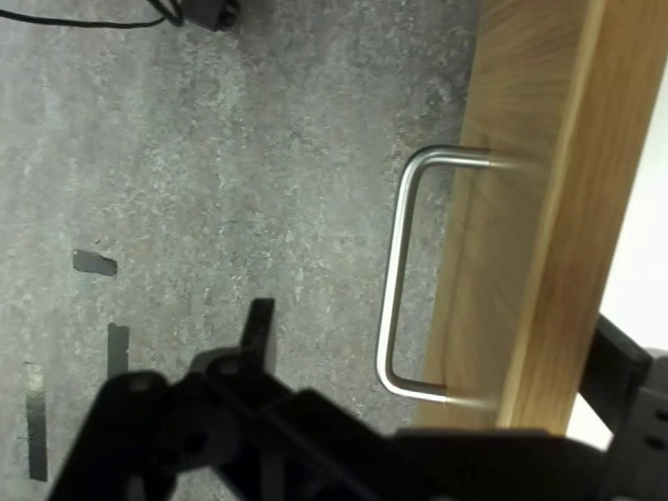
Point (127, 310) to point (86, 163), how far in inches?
12.2 in

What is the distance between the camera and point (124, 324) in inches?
42.0 in

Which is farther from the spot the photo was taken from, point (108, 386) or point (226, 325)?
Point (226, 325)

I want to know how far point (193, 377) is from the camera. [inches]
4.6 in

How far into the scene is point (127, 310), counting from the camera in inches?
41.6 in

